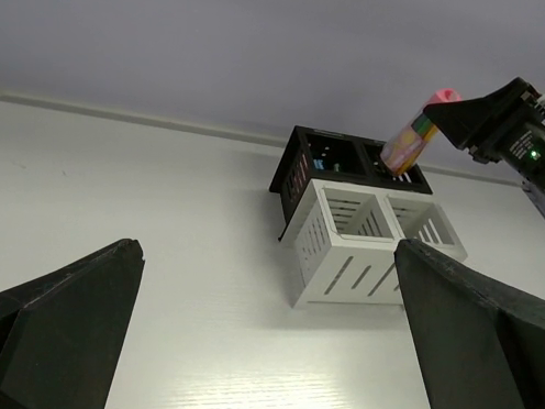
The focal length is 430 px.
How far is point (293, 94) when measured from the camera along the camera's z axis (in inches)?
29.76

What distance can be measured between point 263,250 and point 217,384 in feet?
0.65

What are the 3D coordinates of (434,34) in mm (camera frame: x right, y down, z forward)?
(271, -284, 704)

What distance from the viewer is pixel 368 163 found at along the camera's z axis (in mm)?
590

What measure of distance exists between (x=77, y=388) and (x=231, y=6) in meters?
0.63

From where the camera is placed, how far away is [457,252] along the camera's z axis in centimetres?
51.2

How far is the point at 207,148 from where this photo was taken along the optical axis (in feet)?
2.34

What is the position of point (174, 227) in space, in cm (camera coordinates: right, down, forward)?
(-13.1, 3.0, 57.8)

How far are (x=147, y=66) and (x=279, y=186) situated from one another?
28.5cm

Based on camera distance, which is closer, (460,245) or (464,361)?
(464,361)

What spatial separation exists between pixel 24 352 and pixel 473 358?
9.2 centimetres

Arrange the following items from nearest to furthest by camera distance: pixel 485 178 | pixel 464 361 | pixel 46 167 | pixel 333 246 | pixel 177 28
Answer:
pixel 464 361 < pixel 333 246 < pixel 46 167 < pixel 177 28 < pixel 485 178

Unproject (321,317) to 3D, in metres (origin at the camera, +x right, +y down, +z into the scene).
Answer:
(0.063, 0.144, 0.550)

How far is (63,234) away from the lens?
519mm

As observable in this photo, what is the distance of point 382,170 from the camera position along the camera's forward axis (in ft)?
1.96

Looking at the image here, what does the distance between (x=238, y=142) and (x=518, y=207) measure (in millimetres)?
606

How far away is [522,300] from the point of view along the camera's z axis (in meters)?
0.09

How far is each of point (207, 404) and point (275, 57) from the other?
52.0 centimetres

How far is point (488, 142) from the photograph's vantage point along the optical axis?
1.590 ft

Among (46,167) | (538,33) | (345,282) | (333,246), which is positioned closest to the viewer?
(333,246)

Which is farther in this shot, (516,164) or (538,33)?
(538,33)

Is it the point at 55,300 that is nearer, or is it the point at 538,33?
the point at 55,300

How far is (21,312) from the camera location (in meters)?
0.09
